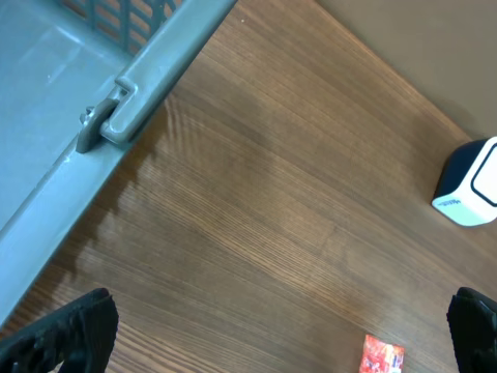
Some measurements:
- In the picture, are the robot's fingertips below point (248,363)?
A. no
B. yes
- A
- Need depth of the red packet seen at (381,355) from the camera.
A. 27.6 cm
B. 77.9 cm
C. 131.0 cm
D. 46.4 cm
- D
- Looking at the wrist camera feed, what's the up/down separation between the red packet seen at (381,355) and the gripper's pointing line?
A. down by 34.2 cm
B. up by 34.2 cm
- A
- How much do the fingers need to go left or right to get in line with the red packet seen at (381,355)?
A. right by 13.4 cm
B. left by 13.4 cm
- A
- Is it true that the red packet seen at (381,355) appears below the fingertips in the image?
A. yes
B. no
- A
